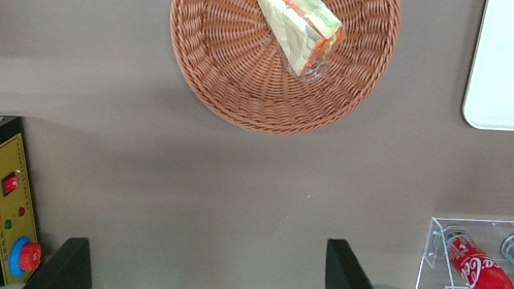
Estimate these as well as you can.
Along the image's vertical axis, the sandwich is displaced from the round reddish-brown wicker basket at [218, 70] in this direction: up.
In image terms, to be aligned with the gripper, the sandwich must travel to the left.
